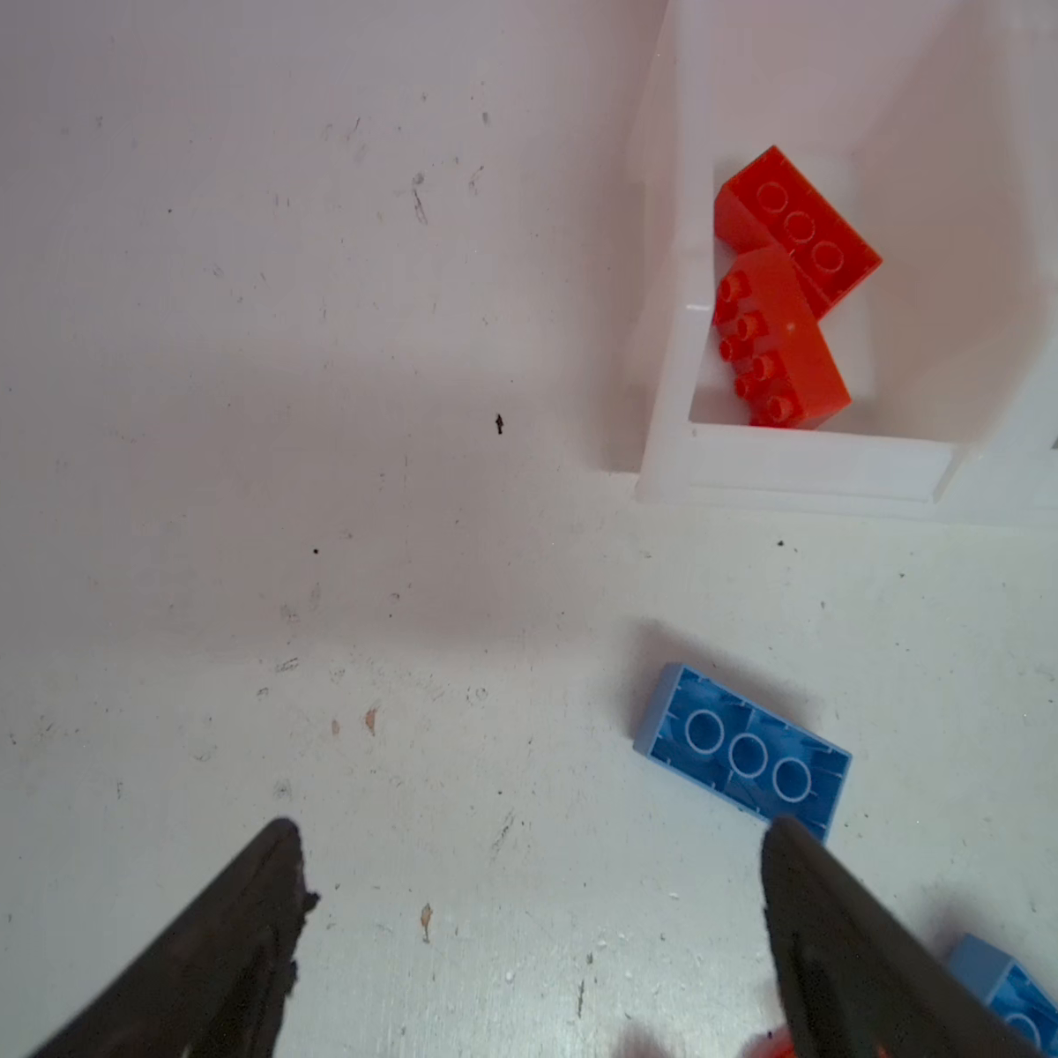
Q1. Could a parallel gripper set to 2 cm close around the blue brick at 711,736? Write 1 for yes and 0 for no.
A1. 0

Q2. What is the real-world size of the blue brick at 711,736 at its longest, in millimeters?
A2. 67 mm

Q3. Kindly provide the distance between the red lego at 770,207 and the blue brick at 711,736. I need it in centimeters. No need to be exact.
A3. 20 cm

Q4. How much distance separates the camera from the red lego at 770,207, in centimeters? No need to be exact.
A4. 25 cm

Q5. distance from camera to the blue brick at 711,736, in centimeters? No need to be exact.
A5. 20 cm

